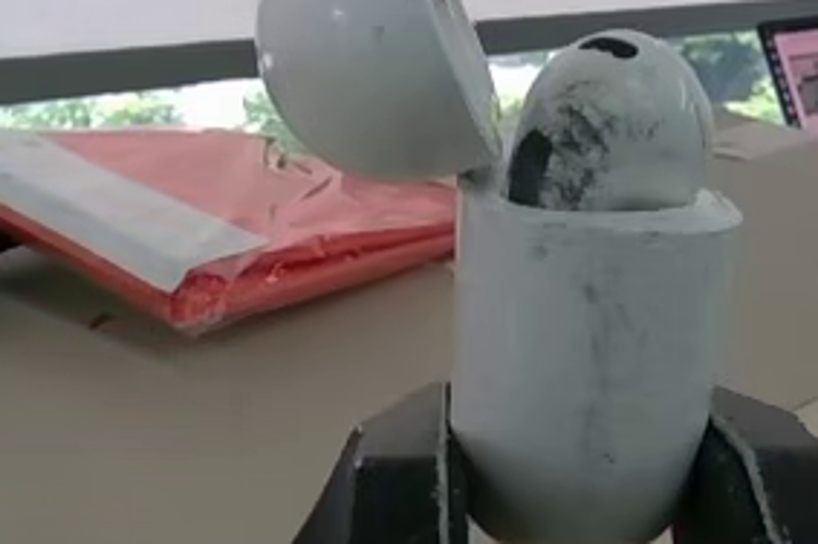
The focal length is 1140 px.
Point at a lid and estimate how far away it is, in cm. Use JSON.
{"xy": [374, 15], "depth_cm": 7.8}
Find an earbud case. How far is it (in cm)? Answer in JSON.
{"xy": [596, 354], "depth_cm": 8.0}
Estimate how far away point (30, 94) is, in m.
0.730
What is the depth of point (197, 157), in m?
0.501
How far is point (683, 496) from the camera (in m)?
0.088
